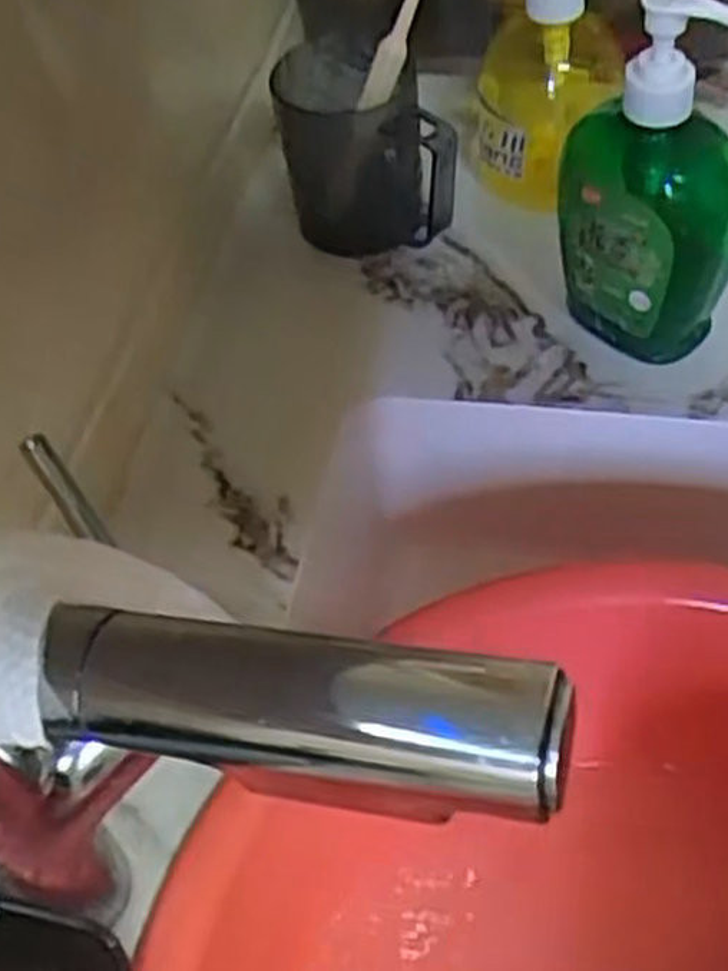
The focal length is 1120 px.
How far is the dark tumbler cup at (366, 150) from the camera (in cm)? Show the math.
Edges: (345, 38), (345, 257)
True size ~ 12.3 cm
Size in pixels = 257 - 38 = 219 px
Depth = focal length * true size / size in pixels = 1120 * 12.3 / 219 = 62.9 cm
